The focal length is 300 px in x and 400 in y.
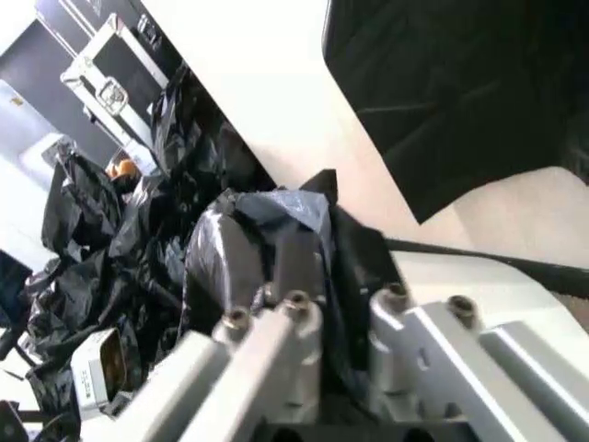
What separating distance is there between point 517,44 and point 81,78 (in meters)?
1.133

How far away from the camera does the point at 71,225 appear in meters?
0.925

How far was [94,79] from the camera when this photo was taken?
96.5 centimetres

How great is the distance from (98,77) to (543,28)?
1134mm

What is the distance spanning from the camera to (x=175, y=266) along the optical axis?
2.880 ft

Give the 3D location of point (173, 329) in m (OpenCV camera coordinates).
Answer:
(-0.354, 0.236, 0.896)

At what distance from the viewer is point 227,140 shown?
31.55 inches

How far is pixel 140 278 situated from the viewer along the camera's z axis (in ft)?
2.862

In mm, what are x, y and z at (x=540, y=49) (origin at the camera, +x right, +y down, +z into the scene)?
(228, -120, 270)

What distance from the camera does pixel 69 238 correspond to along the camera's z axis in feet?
3.042

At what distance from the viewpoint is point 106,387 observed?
0.255 meters

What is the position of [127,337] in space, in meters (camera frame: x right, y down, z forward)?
(-0.474, 0.245, 0.860)

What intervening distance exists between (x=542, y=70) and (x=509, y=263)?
12.58 inches

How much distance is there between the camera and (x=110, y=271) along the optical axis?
2.977 feet

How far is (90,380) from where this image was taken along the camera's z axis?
253mm
